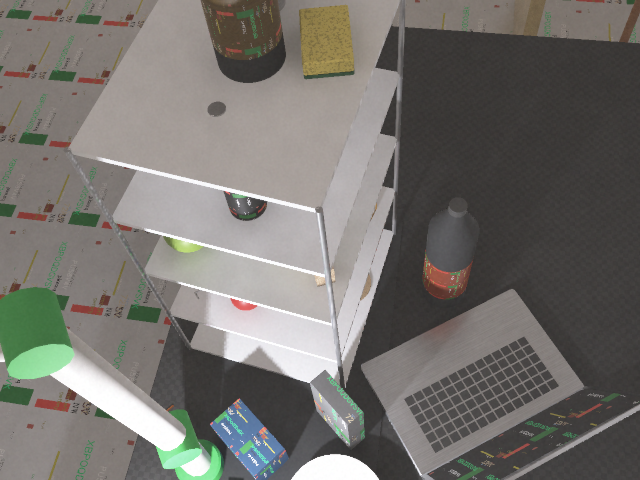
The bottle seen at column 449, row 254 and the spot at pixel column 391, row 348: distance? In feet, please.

0.8 ft

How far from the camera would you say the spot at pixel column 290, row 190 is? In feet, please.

2.6 ft

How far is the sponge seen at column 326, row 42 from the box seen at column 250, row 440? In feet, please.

2.3 ft

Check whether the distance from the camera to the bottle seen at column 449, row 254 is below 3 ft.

nope

